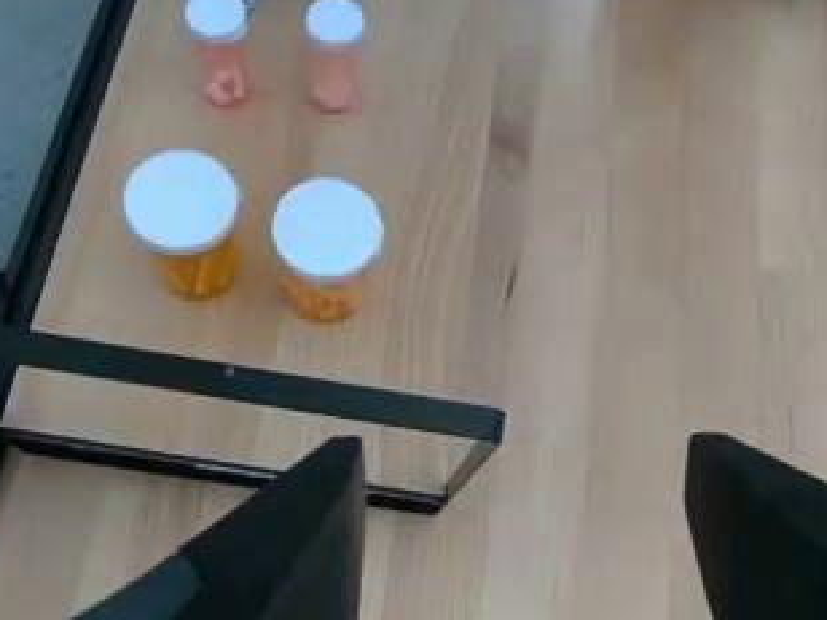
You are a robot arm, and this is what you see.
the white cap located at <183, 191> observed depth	353 millimetres.
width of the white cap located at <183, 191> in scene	45 millimetres.
